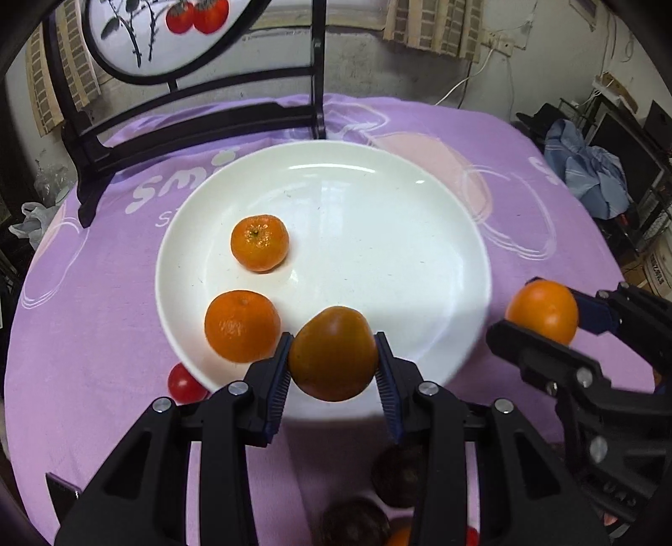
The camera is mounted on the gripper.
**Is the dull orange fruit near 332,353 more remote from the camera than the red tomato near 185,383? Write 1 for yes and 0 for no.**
0

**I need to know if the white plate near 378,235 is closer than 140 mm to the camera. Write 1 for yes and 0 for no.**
0

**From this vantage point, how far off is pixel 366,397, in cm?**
13.5 cm

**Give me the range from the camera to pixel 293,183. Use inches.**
9.5 in

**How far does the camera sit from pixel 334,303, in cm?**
18.3 cm

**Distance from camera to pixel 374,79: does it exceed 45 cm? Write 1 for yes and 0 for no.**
1

